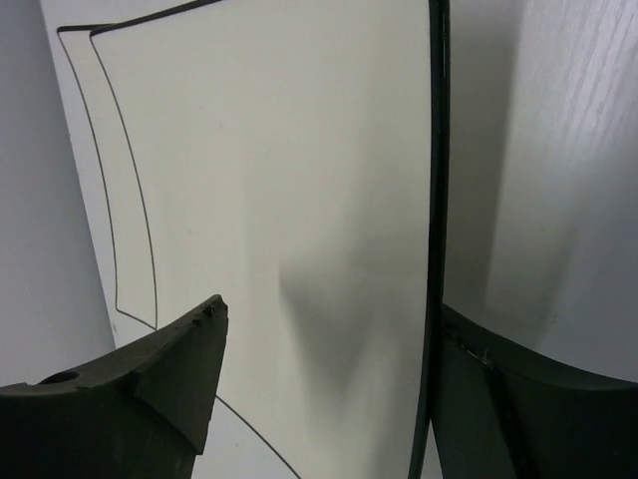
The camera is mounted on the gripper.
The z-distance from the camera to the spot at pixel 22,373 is 44 cm.
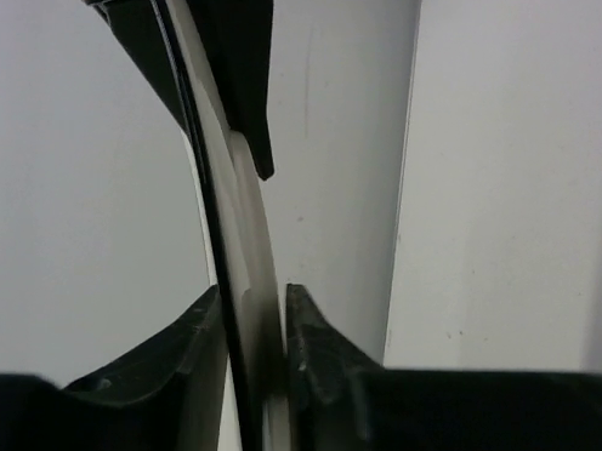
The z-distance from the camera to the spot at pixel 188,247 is 73 cm.
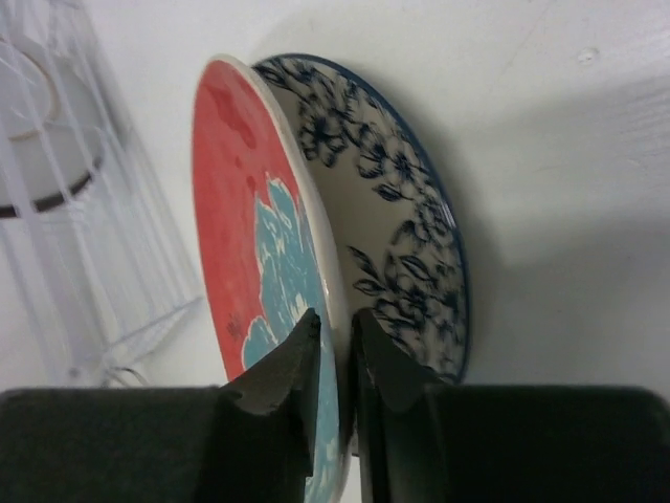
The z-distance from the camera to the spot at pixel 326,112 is 18 cm.
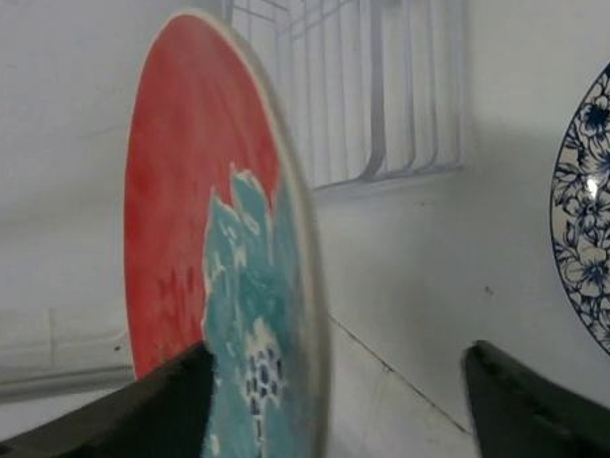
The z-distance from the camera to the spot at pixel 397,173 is 47 cm.
